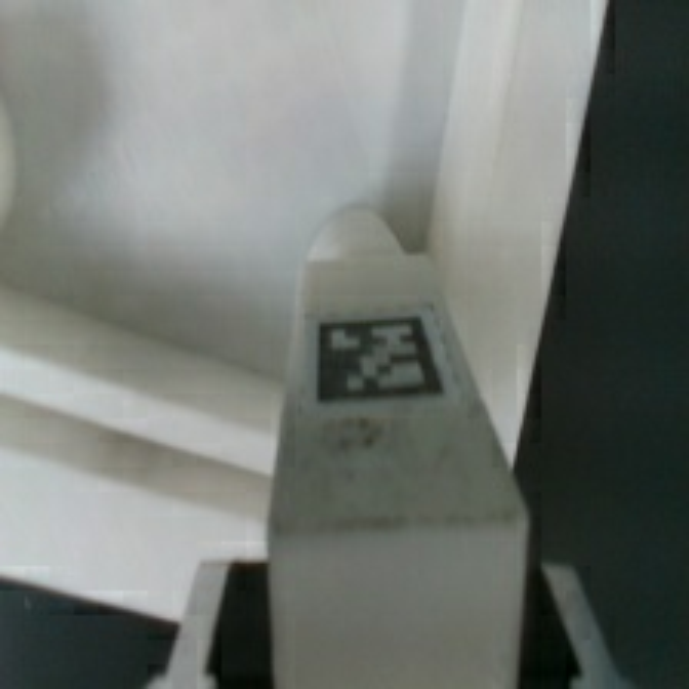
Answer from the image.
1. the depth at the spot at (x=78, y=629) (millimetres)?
162 mm
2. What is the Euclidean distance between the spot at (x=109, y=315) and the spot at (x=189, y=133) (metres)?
0.039 m
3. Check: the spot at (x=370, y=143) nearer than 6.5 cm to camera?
No
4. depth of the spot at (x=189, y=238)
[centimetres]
14.4 cm
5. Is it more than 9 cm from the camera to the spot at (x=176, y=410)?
Yes
